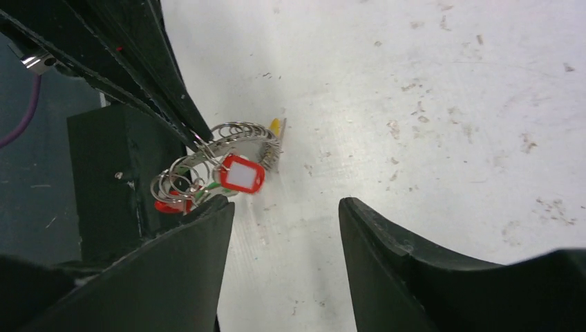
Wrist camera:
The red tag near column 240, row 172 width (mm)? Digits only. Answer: 20
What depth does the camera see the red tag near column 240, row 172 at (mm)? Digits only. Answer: 188
